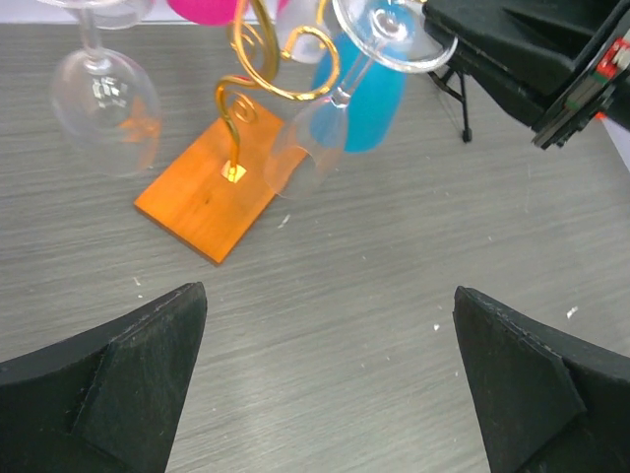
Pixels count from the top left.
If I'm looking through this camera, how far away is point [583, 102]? 19.3 cm
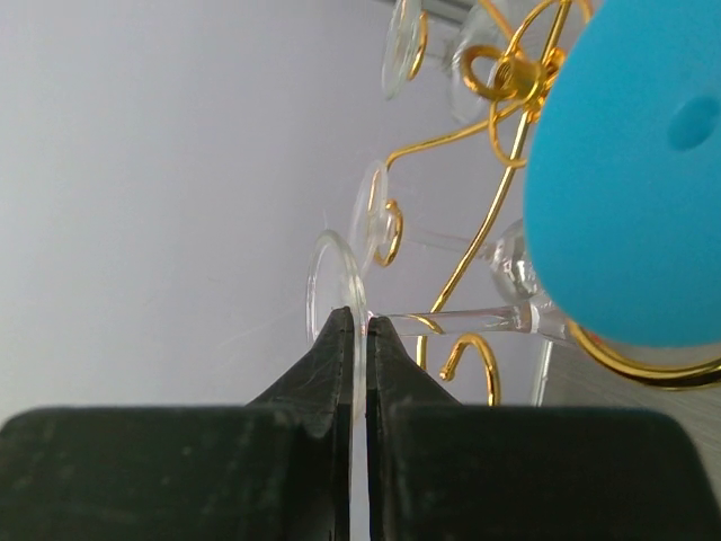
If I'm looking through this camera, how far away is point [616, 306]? 7.7 cm
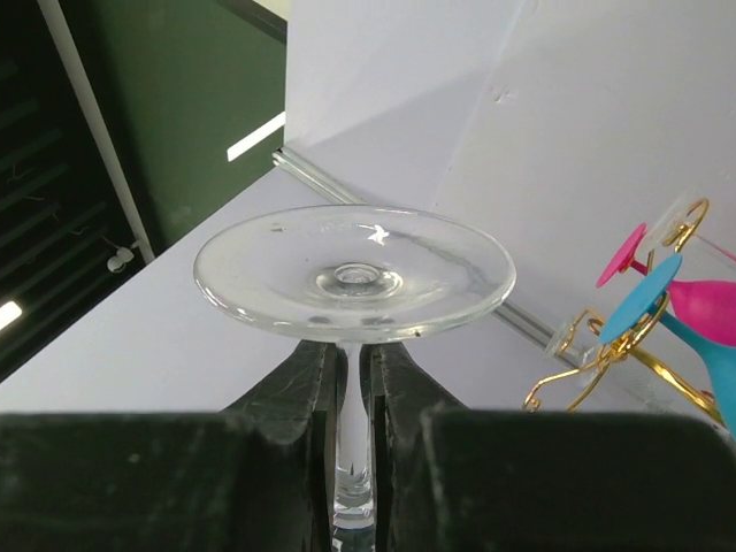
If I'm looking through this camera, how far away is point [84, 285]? 190.4 cm
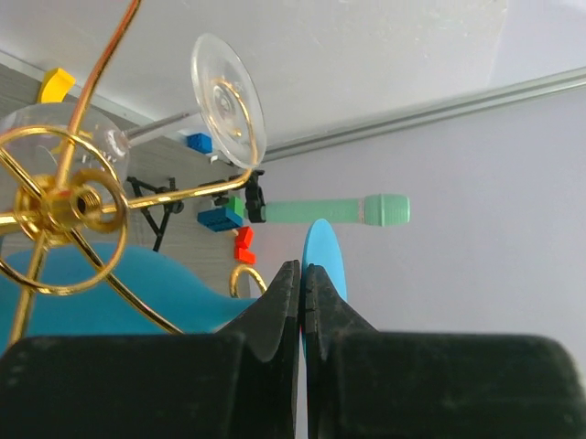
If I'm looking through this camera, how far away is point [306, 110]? 77.7 cm
